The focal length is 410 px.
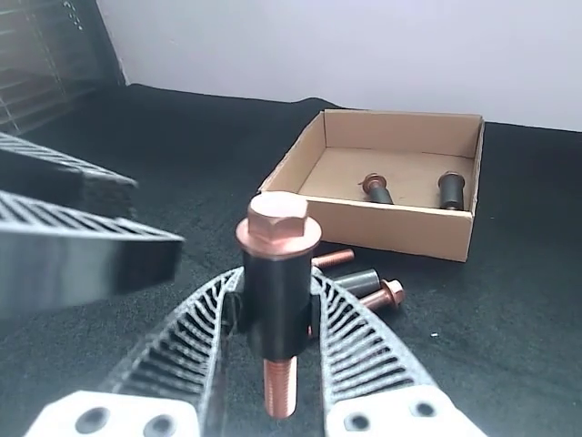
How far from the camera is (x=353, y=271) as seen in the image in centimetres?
30.4

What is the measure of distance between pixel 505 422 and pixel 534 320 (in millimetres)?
73

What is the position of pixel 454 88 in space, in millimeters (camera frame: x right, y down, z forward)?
(180, -133, 451)

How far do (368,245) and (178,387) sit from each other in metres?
0.24

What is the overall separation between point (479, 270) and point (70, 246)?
0.27 meters

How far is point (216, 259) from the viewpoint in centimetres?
33.4

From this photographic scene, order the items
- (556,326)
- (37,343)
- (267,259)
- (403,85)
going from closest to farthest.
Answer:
1. (267,259)
2. (556,326)
3. (37,343)
4. (403,85)

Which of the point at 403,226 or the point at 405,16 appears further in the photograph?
the point at 405,16

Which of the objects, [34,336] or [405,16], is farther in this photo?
[405,16]

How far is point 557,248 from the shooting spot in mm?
295

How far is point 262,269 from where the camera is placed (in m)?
0.11

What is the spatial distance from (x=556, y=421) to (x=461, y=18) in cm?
35.8

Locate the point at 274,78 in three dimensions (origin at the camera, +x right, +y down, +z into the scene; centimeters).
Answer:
(-2.0, -18.2, 56.5)

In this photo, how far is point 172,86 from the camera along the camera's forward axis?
677mm

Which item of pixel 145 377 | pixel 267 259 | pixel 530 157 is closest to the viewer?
pixel 145 377

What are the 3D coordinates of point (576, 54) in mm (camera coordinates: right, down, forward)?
(263, -143, 373)

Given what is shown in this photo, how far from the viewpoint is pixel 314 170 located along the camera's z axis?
421 mm

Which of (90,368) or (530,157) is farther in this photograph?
(530,157)

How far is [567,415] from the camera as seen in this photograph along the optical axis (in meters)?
0.20

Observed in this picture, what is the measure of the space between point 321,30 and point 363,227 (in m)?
0.29

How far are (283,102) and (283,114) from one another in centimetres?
3.9

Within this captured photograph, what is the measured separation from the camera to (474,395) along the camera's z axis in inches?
8.66

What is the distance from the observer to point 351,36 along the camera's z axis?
0.47 m
